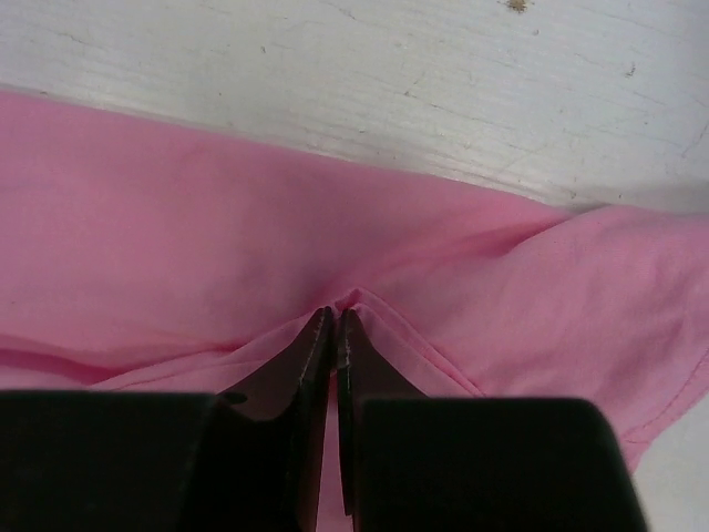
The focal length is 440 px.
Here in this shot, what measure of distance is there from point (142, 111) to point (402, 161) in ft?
0.301

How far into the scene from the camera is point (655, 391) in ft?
0.487

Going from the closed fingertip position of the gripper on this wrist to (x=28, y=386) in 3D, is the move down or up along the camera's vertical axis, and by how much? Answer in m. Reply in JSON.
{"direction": "down", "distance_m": 0.026}

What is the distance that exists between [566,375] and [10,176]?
206 millimetres

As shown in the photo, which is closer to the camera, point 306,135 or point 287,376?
point 287,376

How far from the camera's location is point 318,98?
0.146 meters

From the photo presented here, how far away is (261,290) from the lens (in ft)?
0.504

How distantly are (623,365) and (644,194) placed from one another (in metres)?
0.060

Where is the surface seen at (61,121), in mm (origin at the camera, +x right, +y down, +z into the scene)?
(-101, -52, 148)

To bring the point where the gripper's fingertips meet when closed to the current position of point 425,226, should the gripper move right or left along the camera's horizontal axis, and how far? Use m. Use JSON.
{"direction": "right", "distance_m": 0.030}

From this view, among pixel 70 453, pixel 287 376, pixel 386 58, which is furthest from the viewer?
pixel 386 58

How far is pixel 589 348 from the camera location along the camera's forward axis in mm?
149

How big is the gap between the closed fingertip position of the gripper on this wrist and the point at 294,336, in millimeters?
16

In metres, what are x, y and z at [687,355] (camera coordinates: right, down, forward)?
(0.114, 0.028, 0.147)

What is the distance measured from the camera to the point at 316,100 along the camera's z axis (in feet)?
0.480

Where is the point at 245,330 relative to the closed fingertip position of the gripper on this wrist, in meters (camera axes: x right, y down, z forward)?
(-0.033, 0.004, 0.006)

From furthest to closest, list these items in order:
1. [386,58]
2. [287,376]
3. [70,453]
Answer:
[386,58], [287,376], [70,453]

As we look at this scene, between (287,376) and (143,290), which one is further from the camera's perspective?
(143,290)

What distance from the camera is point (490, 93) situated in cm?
14.4

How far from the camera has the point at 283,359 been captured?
0.098 m

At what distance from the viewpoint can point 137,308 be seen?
153 mm

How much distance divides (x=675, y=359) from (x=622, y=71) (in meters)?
0.099

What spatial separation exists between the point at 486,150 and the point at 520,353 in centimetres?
7.1

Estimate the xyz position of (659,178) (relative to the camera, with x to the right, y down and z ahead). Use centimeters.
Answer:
(10.5, -3.2, 14.7)

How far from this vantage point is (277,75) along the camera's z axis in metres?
0.145

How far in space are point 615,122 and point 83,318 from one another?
0.197m

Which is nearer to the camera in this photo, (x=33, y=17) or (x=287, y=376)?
(x=287, y=376)
